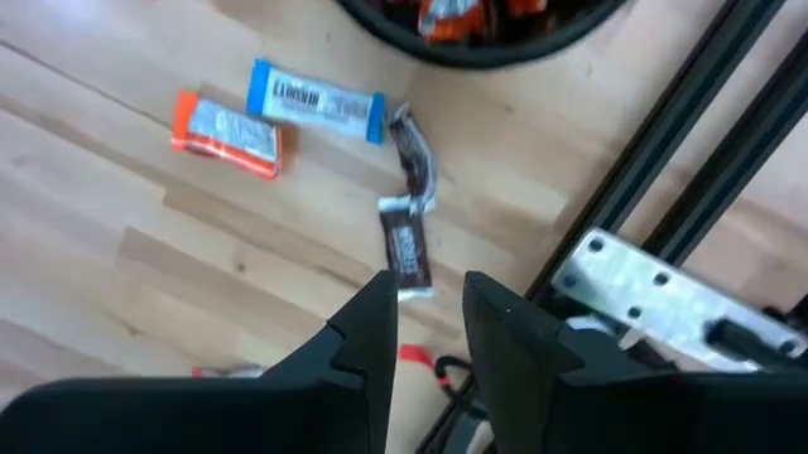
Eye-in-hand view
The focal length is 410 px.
Operator: Suppose the planner mirrors the frame horizontally. Which side, right or left, holds the orange-red bar seen at (227, 129)? Format: JSON
Robot: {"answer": "right"}
Operator: Someone faces the lens and wants the dark brown bar seen at (407, 252). Starting from the orange-red bar seen at (227, 129), which way should they reach, their right or left? Format: JSON
Robot: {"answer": "left"}
Operator: Reading the picture downward from its upper edge, which comes last, the dark brown bar seen at (407, 252) or the blue-and-white bar seen at (316, 101)? Format: JSON
Robot: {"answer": "the dark brown bar"}
